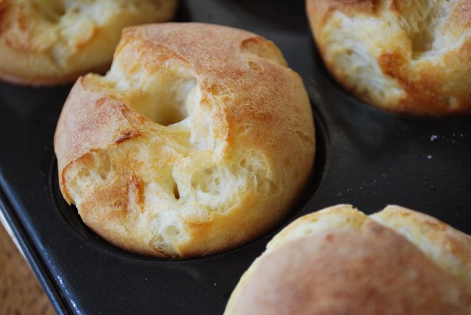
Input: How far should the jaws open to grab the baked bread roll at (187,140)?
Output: 7.4 centimetres or so.
